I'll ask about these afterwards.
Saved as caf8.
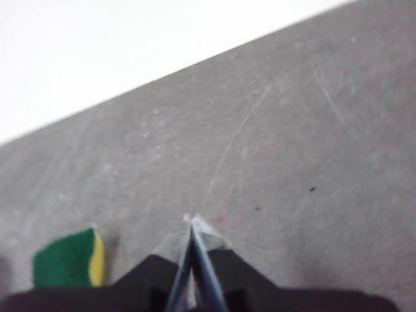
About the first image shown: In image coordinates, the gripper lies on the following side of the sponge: right.
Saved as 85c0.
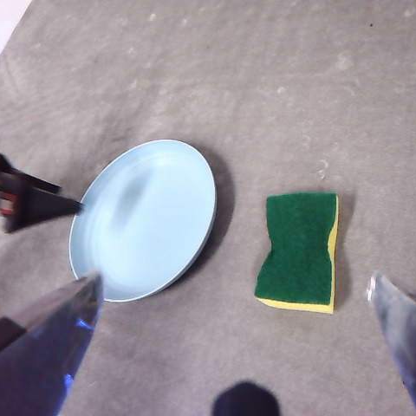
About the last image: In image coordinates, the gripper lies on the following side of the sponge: left.
